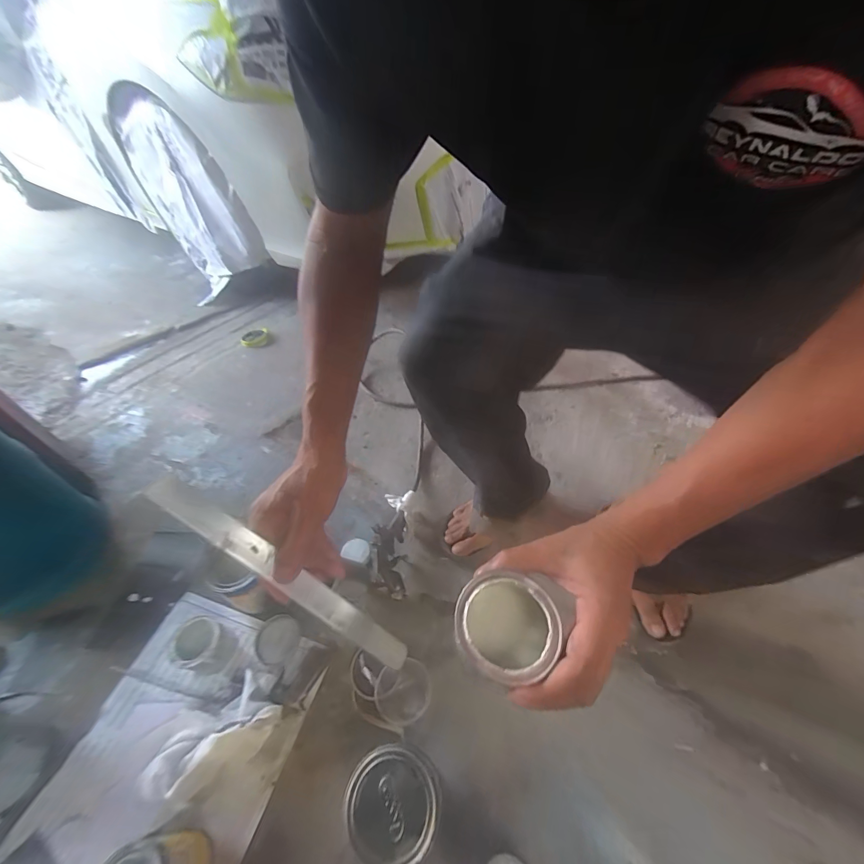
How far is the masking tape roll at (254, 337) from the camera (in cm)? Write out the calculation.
Edges: (240, 339), (270, 337)
Real size ~ 10.8 cm
Apparent size = sqrt((270 - 240)**2 + (339 - 337)**2) = 30 px
Focal length ~ 380 px
Distance = focal length * real size / apparent size = 380 * 10.8 / 30 = 136.8 cm
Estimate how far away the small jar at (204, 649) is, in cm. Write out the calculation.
Edges: (171, 645), (237, 645)
Real size ~ 11.1 cm
Apparent size = 237 - 171 = 66 px
Distance = focal length * real size / apparent size = 380 * 11.1 / 66 = 63.9 cm
